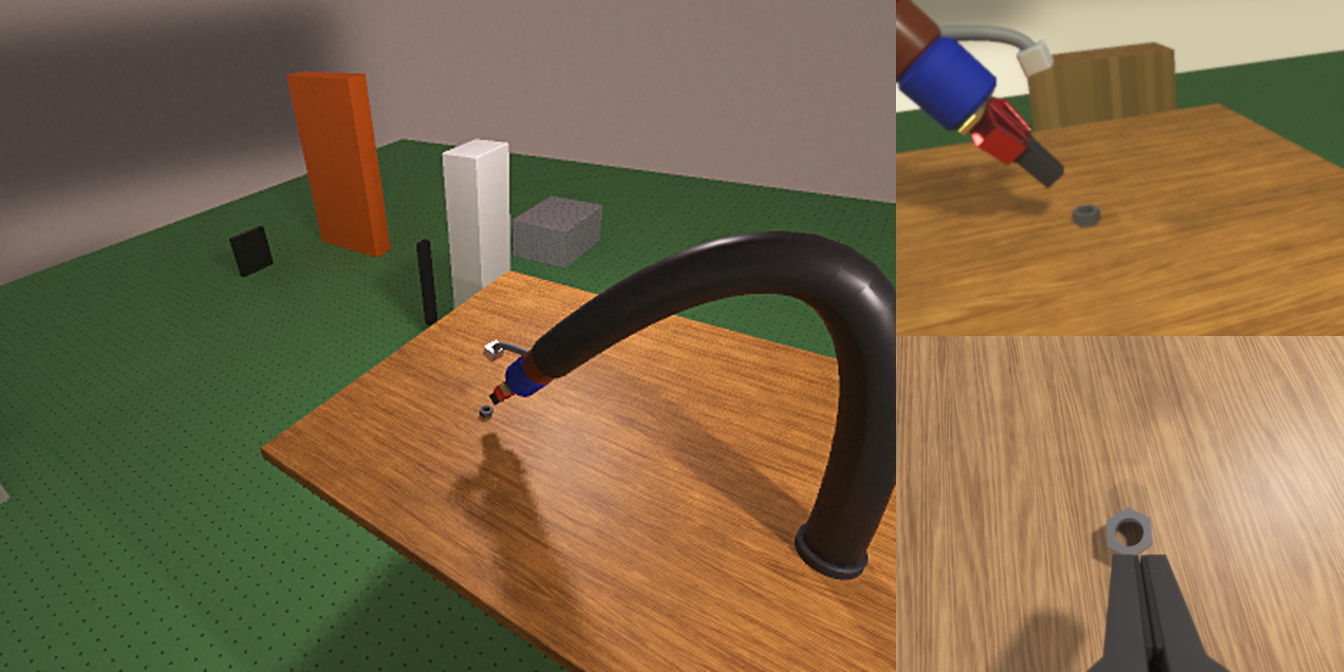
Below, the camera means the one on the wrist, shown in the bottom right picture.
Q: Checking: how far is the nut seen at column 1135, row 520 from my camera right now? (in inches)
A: around 6.1 in
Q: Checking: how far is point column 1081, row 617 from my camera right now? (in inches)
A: around 6.0 in
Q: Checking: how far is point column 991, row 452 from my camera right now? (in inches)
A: around 7.2 in
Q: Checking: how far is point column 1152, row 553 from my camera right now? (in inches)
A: around 6.3 in
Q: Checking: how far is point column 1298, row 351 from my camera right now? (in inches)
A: around 7.9 in
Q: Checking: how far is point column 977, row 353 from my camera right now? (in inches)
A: around 8.2 in
